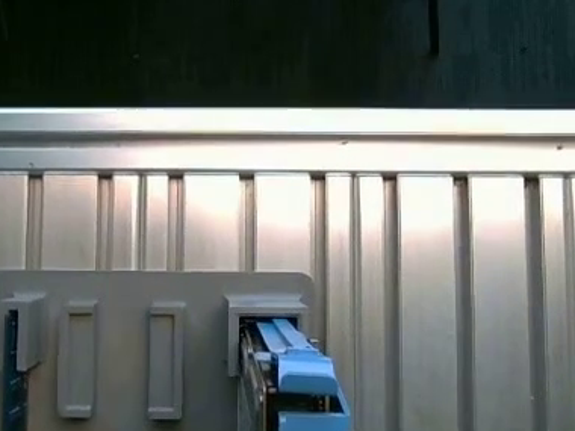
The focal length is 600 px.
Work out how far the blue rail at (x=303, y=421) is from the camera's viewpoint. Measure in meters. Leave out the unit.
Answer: 0.175
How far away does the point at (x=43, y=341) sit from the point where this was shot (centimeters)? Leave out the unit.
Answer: 30.4
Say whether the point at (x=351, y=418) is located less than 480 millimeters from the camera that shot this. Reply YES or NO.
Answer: YES
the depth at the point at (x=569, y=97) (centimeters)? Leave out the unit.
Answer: 113.3
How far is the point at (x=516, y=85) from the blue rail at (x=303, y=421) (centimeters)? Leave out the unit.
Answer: 107.4
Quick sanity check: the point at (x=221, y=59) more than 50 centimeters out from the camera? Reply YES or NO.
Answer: YES
